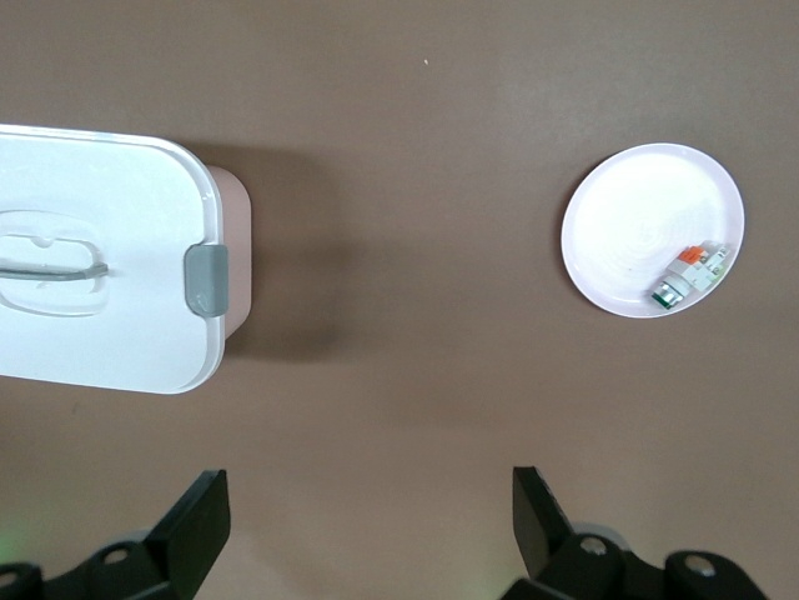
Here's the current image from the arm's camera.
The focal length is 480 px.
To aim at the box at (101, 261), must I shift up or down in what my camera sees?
up
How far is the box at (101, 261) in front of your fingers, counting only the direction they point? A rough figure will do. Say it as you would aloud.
two hundred eighty-six millimetres
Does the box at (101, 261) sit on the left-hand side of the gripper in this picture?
yep
